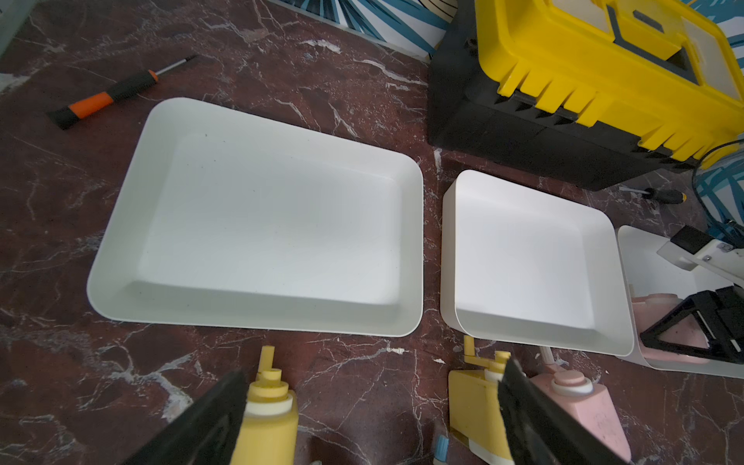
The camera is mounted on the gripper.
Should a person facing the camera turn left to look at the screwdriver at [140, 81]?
No
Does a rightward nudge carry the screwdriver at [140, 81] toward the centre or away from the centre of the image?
Toward the centre
